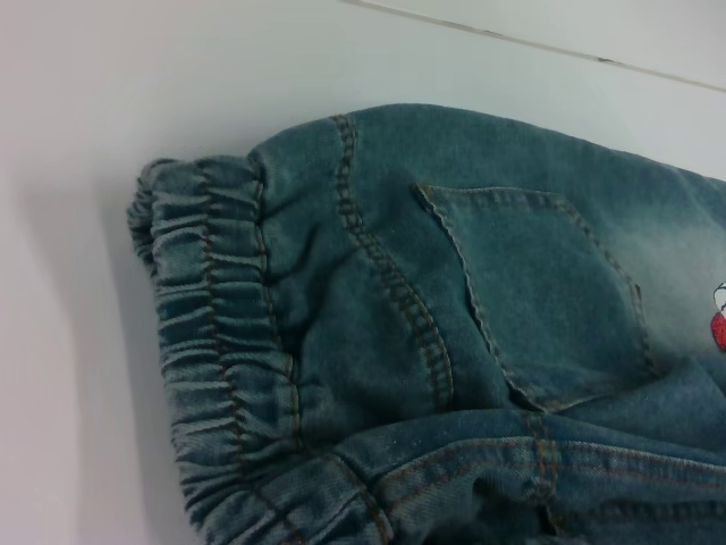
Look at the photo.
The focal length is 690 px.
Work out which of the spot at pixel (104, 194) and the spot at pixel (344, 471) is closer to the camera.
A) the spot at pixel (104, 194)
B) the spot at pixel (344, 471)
B
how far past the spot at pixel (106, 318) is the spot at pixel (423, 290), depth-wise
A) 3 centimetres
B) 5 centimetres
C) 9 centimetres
B
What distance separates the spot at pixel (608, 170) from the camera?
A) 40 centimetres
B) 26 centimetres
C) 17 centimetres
A
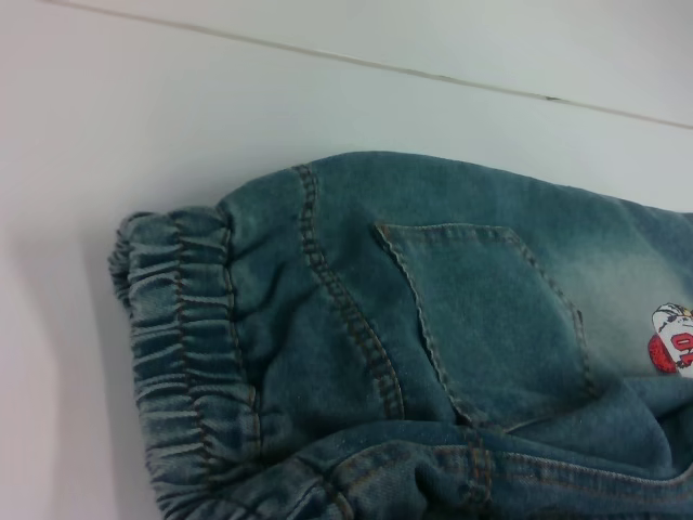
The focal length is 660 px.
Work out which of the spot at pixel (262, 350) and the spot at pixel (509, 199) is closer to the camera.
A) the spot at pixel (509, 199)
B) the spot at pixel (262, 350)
B
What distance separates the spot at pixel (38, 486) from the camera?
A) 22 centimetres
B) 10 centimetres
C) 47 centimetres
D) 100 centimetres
A
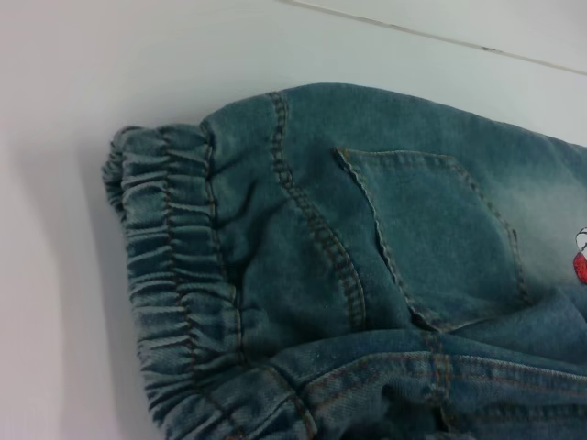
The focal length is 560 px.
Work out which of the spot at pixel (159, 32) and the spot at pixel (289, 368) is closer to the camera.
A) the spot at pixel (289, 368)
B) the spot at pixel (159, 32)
A
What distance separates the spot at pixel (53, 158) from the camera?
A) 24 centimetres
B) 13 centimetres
A
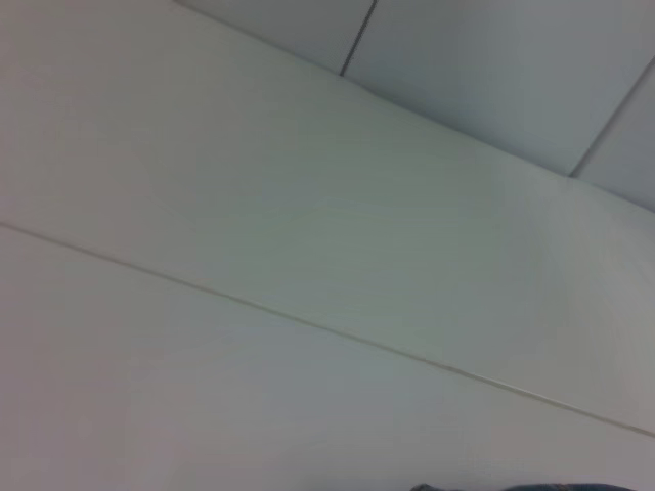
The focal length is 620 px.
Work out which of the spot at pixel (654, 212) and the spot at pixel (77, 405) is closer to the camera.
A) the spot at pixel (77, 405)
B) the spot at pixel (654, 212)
A
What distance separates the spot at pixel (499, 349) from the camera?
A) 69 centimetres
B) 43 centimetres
B
